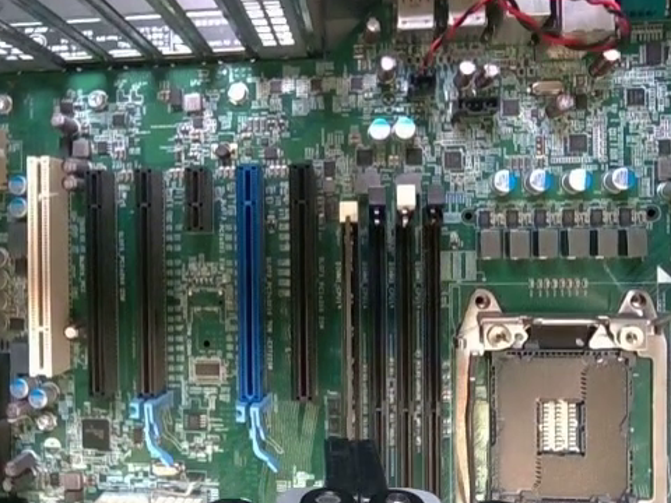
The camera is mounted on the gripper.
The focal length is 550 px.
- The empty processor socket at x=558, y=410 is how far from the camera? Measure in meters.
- 0.212 meters
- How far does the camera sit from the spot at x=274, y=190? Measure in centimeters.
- 21.8 centimeters
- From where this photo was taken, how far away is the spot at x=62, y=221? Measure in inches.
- 8.5 inches
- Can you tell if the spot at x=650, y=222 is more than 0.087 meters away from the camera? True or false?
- true
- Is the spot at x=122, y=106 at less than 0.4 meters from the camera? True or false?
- true
